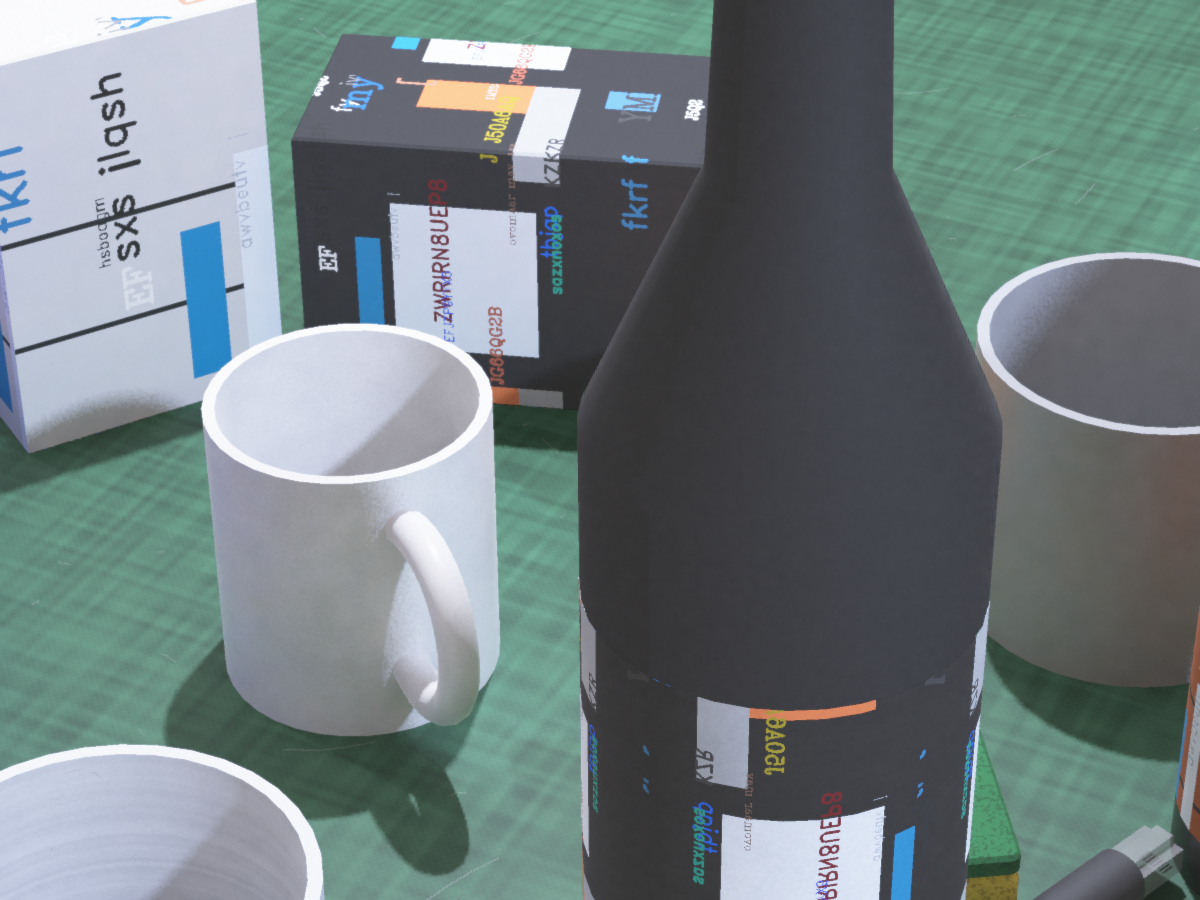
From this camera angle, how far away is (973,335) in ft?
3.010

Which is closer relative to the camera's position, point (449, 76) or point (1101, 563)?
point (1101, 563)

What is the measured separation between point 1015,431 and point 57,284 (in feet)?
0.888

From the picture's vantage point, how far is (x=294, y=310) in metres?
0.932

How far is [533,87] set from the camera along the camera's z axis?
87.1 cm

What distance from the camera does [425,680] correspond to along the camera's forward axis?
74.5 centimetres

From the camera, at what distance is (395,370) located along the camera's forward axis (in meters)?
0.782

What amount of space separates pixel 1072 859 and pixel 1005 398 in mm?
115

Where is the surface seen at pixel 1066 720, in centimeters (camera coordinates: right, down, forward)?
(11.7, 6.8, 76.8)

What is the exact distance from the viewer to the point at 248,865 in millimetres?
646

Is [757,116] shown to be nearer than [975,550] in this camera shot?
Yes

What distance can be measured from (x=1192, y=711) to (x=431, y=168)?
271 millimetres

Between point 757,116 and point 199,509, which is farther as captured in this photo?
point 199,509

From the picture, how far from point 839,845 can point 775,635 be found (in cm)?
5.1

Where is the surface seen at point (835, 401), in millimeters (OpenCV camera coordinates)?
(39, -8, 511)

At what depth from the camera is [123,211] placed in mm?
844

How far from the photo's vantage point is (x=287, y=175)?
39.41 inches
